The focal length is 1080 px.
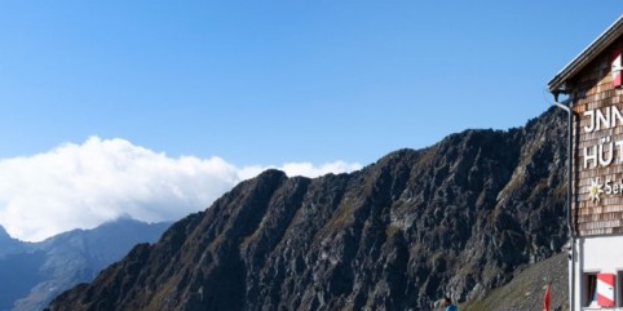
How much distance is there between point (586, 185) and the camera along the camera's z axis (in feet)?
103

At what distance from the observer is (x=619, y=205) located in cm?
3018

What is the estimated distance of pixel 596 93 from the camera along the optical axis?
1237 inches

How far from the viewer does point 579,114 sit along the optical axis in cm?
3211

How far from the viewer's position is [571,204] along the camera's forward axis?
32200 millimetres

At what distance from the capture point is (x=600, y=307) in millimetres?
30758
